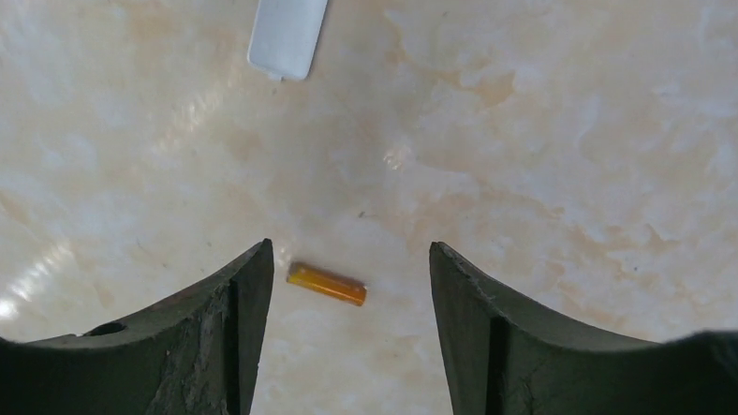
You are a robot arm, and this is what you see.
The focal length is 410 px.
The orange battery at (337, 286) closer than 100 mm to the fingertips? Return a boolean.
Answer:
True
